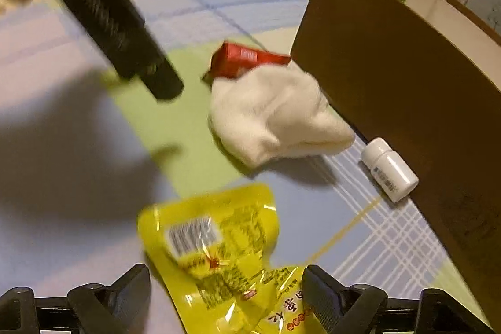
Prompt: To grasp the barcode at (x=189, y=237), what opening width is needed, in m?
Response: 0.015 m, roughly.

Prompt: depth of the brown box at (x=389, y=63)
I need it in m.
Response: Around 0.213 m.

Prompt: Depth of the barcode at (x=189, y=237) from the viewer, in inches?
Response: I'd estimate 6.1 in.

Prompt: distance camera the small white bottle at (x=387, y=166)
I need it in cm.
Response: 22.4 cm or so.

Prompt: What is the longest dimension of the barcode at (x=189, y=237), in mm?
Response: Somewhere around 25 mm.

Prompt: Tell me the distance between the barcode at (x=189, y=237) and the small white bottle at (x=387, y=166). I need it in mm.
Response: Somewhere around 158 mm.

